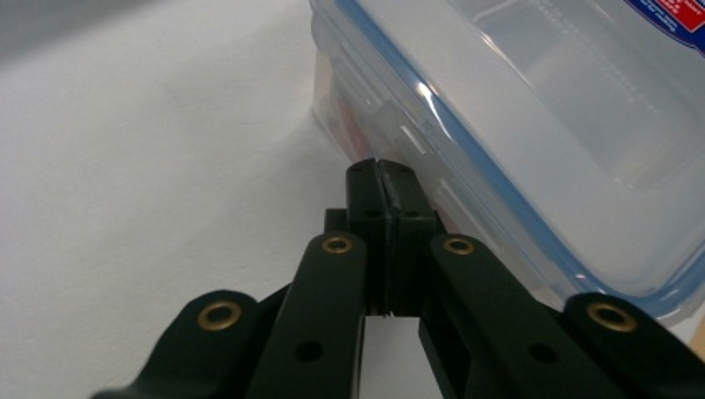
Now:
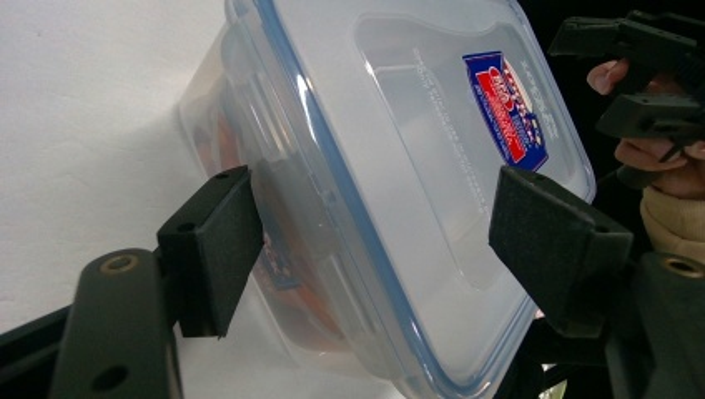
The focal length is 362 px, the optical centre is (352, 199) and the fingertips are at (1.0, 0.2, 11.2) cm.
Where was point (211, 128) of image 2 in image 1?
[337, 113]
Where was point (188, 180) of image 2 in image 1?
[333, 162]
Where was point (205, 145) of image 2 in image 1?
[336, 129]
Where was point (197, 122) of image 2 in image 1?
[327, 114]
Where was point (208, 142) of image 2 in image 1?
[338, 125]
